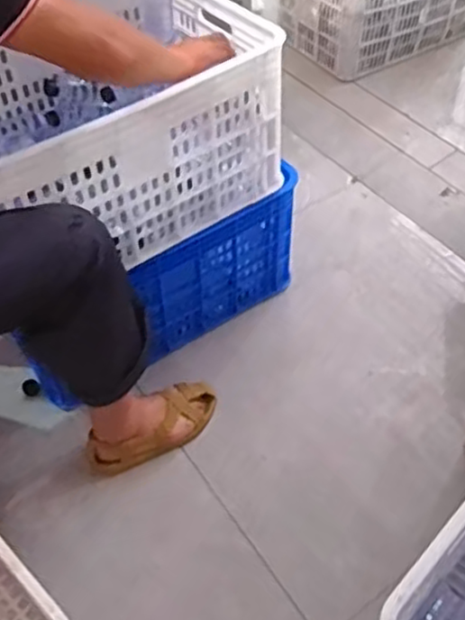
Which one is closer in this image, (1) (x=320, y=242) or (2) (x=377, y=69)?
(1) (x=320, y=242)

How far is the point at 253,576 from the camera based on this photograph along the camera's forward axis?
1.16 metres

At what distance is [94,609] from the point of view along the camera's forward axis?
1.16 meters

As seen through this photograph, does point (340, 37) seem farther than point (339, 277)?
Yes

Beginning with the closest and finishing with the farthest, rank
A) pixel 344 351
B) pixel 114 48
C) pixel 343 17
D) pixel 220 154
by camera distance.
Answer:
pixel 114 48 < pixel 220 154 < pixel 344 351 < pixel 343 17

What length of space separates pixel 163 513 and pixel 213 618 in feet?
0.64

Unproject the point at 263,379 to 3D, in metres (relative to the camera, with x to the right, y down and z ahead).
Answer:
(0.067, 0.142, 1.408)

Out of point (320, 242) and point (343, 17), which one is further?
point (343, 17)

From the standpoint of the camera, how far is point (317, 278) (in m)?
1.60

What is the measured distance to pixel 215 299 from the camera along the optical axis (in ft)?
4.74

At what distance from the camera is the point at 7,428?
4.644 feet

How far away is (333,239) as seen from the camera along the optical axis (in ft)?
5.52

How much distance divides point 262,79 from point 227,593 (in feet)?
2.82

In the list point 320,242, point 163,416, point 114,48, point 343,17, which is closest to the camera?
point 114,48

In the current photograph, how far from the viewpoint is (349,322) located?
1.52 m

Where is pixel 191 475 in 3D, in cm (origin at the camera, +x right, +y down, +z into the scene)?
(-7.3, 30.0, 126.3)

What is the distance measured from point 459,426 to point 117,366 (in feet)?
2.19

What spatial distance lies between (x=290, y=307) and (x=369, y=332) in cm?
18.8

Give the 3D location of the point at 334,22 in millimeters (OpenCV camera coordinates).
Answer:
(317, -889, 1991)

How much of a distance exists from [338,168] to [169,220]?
0.84m

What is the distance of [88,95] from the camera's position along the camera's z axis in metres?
1.35

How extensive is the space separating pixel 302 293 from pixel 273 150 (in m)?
0.43

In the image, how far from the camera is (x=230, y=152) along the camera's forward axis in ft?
3.81
